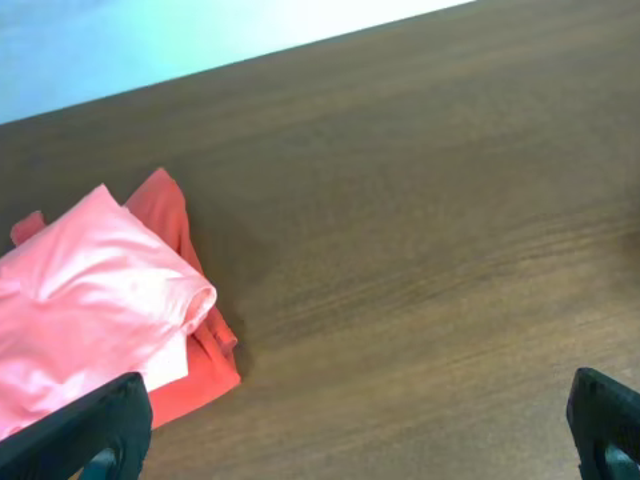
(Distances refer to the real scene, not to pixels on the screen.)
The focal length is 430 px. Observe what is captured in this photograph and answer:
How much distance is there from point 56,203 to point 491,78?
55.2 centimetres

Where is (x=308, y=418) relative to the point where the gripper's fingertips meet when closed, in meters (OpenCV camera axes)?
(-0.017, 0.115, 0.268)

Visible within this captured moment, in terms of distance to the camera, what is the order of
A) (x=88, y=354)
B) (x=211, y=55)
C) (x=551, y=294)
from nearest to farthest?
(x=88, y=354), (x=551, y=294), (x=211, y=55)

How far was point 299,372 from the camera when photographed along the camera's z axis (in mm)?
383

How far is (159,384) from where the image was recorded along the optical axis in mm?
362

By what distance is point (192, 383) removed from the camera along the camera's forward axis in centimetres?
37.2

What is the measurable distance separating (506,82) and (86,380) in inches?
21.10

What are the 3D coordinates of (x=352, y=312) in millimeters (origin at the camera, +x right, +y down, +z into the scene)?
(31, 68, 402)

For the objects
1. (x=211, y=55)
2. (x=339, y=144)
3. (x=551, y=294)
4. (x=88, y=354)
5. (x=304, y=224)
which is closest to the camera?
(x=88, y=354)

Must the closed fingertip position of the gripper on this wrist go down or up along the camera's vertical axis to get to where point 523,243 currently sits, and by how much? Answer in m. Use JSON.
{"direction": "up", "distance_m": 0.031}

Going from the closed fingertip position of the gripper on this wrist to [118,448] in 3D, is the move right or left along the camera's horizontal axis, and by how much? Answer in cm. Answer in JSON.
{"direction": "left", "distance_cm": 4.8}

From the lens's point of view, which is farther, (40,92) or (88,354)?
(40,92)

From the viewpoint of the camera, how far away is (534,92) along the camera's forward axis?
501 millimetres

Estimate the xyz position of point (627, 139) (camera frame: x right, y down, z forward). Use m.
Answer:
(0.340, -0.112, 0.444)

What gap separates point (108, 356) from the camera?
1.114 ft

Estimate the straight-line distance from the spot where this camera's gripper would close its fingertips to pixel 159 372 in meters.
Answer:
0.298

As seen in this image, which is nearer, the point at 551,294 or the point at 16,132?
the point at 551,294

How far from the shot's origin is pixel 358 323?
396 mm

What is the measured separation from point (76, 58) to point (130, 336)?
1.393 ft

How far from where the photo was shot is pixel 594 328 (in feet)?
1.156

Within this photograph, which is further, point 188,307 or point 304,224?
point 304,224

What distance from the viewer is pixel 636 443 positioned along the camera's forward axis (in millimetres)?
68

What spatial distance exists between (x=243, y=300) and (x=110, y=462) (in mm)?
346

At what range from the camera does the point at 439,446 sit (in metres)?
0.332

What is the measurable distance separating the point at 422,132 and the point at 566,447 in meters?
0.349

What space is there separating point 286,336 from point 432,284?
0.145m

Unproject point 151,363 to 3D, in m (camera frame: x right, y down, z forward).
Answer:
(-0.128, 0.095, 0.345)
